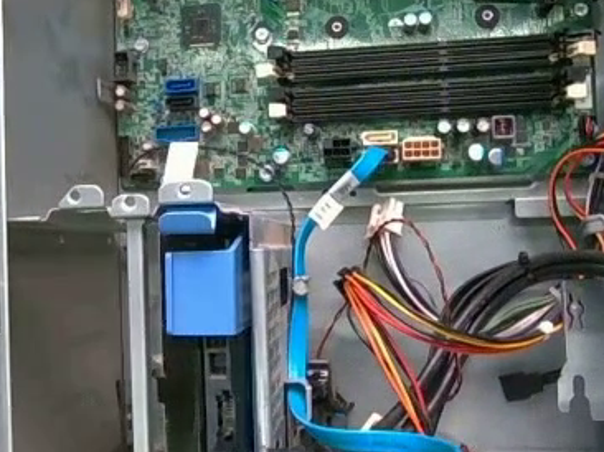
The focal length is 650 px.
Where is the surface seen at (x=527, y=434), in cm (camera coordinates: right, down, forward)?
(11.5, 10.7, 33.7)

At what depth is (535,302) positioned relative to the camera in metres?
0.315

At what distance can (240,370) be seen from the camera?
0.205 m

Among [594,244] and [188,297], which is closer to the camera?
[188,297]

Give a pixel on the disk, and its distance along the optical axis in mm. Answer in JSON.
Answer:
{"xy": [220, 421], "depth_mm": 201}

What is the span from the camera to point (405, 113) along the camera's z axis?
1.068ft

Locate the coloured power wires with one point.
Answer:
(398, 353)

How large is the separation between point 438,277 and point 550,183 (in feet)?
0.232

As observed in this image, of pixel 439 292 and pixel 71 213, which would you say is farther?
pixel 439 292

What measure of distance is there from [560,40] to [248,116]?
15.4 centimetres

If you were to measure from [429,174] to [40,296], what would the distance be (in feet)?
0.630

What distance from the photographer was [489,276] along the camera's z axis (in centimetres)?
29.7

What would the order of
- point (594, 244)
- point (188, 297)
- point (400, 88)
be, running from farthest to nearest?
point (400, 88) > point (594, 244) > point (188, 297)

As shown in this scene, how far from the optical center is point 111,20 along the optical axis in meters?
0.346

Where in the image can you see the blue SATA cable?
[373,444]

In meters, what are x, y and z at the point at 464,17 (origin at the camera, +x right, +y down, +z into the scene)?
(0.081, -0.104, 0.330)

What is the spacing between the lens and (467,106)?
321 millimetres

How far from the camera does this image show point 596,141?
0.297 m

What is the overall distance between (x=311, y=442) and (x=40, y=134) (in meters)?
0.167

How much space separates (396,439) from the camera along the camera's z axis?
0.227 m
